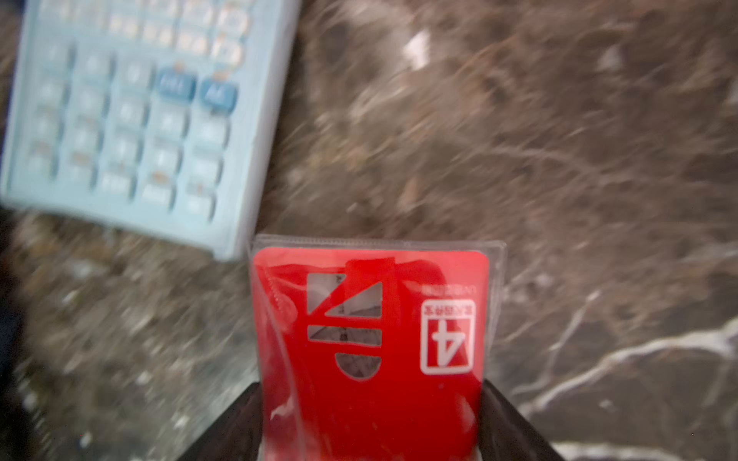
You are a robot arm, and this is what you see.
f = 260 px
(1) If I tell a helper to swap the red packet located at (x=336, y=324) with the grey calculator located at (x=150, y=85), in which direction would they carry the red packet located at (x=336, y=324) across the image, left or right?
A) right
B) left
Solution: B
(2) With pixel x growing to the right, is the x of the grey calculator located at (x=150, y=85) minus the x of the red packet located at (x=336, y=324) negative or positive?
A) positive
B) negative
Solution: B
